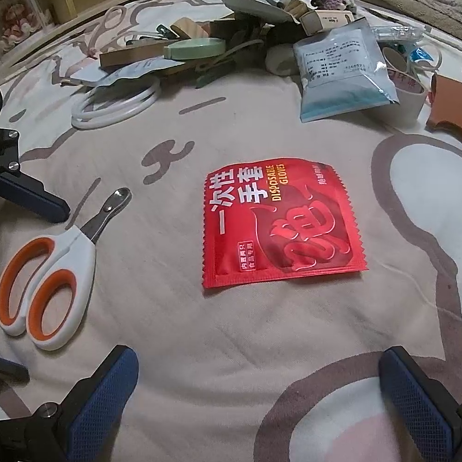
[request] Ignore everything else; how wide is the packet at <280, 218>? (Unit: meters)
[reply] around 0.069m
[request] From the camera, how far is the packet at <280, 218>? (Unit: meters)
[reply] around 0.125m
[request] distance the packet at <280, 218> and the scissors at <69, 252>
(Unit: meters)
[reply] around 0.107m
